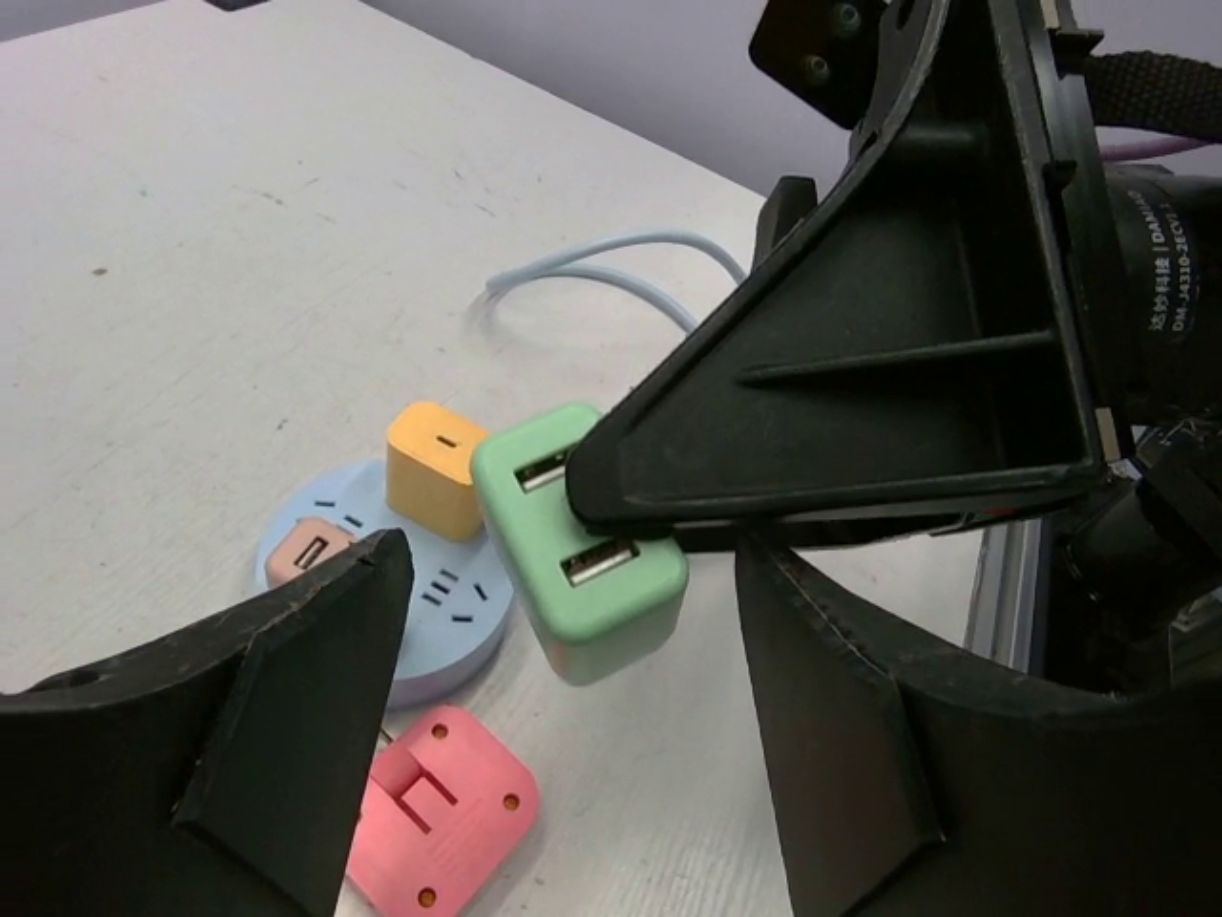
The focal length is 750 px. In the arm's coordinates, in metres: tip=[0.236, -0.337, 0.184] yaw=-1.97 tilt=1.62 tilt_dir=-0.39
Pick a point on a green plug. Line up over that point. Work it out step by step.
Green plug: pixel (579, 535)
Going straight down, the gripper lands at: (569, 549)
Offset right in the image ≈ -0.004 m
Offset up in the image ≈ -0.015 m
Image right, in the arm's axes = (cos(yaw), sin(yaw)) = (cos(-1.97), sin(-1.97)) = (-0.389, -0.921)
Image up, in the arm's axes = (-sin(yaw), cos(yaw)) = (0.921, -0.389)
Move = offset right × image right + offset up × image up = -0.004 × (-0.389, -0.921) + (-0.015) × (0.921, -0.389) = (-0.012, 0.010) m
Target = tip + move = (0.236, -0.337) + (-0.012, 0.010) = (0.224, -0.327) m
Length of the move = √((-0.012)² + 0.010²) = 0.016 m
Already lined up (within 0.02 m)? 0.016 < 0.02, so yes
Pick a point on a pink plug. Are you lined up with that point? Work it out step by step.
Pink plug: pixel (438, 803)
Going straight down, the gripper lands at: (569, 549)
Offset right in the image ≈ -0.013 m
Offset up in the image ≈ -0.002 m
Image right, in the arm's axes = (cos(yaw), sin(yaw)) = (cos(-1.97), sin(-1.97)) = (-0.389, -0.921)
Image up, in the arm's axes = (-sin(yaw), cos(yaw)) = (0.921, -0.389)
Move = offset right × image right + offset up × image up = -0.013 × (-0.389, -0.921) + (-0.002) × (0.921, -0.389) = (0.003, 0.013) m
Target = tip + move = (0.236, -0.337) + (0.003, 0.013) = (0.239, -0.324) m
Length of the move = √(0.003² + 0.013²) = 0.013 m
Lined up (within 0.02 m)? 0.013 < 0.02, so yes
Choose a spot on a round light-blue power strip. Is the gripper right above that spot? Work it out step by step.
Round light-blue power strip: pixel (455, 625)
Going straight down, the gripper lands at: (569, 549)
Offset right in the image ≈ -0.017 m
Offset up in the image ≈ 0.058 m (measured in the arm's xy plane; from this camera angle, the point appears below the landing spot)
Image right, in the arm's axes = (cos(yaw), sin(yaw)) = (cos(-1.97), sin(-1.97)) = (-0.389, -0.921)
Image up, in the arm's axes = (-sin(yaw), cos(yaw)) = (0.921, -0.389)
Move = offset right × image right + offset up × image up = -0.017 × (-0.389, -0.921) + 0.058 × (0.921, -0.389) = (0.060, -0.007) m
Target = tip + move = (0.236, -0.337) + (0.060, -0.007) = (0.296, -0.344) m
Length of the move = √(0.060² + (-0.007)²) = 0.060 m
Lined up (within 0.02 m)? 0.060 ≥ 0.02, so no
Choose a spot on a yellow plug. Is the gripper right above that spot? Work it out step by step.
Yellow plug: pixel (436, 469)
Going straight down, the gripper lands at: (569, 549)
Offset right in the image ≈ -0.033 m
Offset up in the image ≈ 0.097 m
Image right, in the arm's axes = (cos(yaw), sin(yaw)) = (cos(-1.97), sin(-1.97)) = (-0.389, -0.921)
Image up, in the arm's axes = (-sin(yaw), cos(yaw)) = (0.921, -0.389)
Move = offset right × image right + offset up × image up = -0.033 × (-0.389, -0.921) + 0.097 × (0.921, -0.389) = (0.102, -0.007) m
Target = tip + move = (0.236, -0.337) + (0.102, -0.007) = (0.338, -0.344) m
Length of the move = √(0.102² + (-0.007)²) = 0.102 m
Lined up (within 0.02 m)? 0.102 ≥ 0.02, so no
